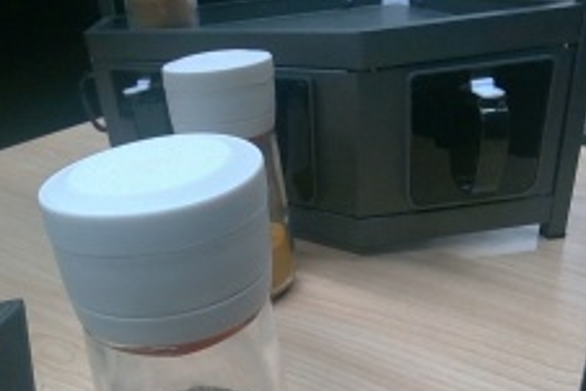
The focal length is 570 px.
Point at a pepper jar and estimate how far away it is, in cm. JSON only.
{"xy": [177, 358], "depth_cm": 15.2}
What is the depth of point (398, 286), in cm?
35.8
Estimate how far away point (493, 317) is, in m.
0.32
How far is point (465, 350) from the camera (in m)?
0.30
